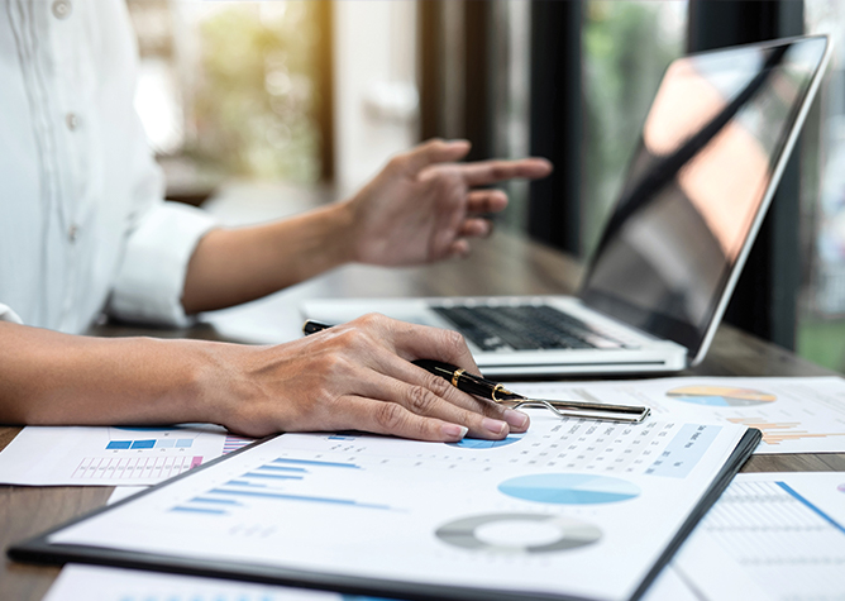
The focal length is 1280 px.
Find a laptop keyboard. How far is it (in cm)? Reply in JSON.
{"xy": [525, 328], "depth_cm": 92.8}
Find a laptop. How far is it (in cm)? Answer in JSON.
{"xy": [650, 229], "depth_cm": 98.6}
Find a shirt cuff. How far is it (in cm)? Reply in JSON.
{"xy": [158, 265], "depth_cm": 106.2}
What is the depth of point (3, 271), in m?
0.925
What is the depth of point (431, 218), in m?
1.124
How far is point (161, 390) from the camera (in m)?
0.729
